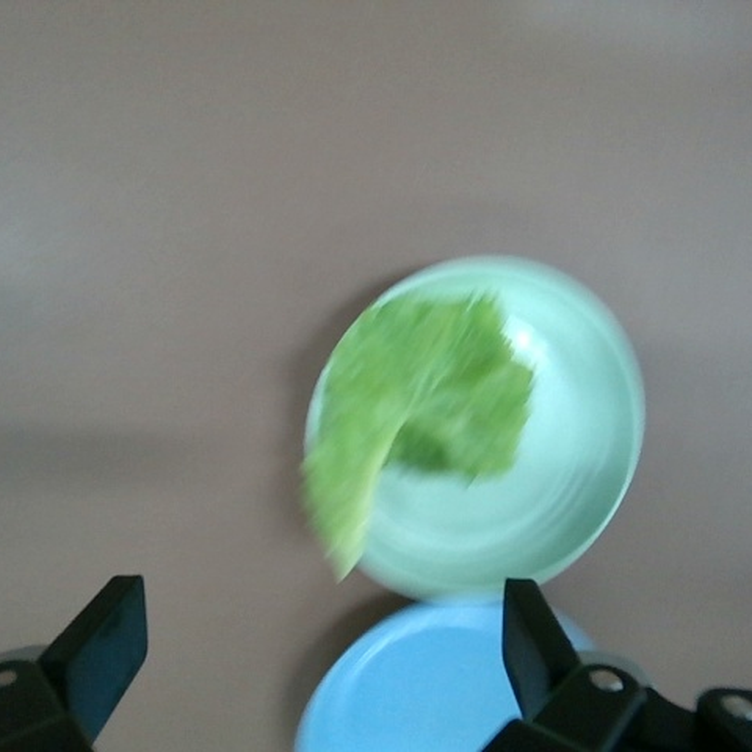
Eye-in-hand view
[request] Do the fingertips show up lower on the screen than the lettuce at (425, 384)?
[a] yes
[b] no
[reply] [a] yes
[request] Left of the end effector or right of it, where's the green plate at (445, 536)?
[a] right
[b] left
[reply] [a] right
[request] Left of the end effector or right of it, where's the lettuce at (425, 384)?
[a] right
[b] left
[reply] [a] right
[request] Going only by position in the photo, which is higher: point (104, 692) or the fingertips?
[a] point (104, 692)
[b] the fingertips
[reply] [b] the fingertips
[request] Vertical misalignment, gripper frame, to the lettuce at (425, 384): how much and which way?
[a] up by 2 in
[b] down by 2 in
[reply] [a] up by 2 in
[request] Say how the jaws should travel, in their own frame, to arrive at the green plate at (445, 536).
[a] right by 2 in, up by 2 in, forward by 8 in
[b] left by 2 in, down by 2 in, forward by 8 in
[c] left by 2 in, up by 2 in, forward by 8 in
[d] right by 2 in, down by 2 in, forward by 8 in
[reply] [d] right by 2 in, down by 2 in, forward by 8 in
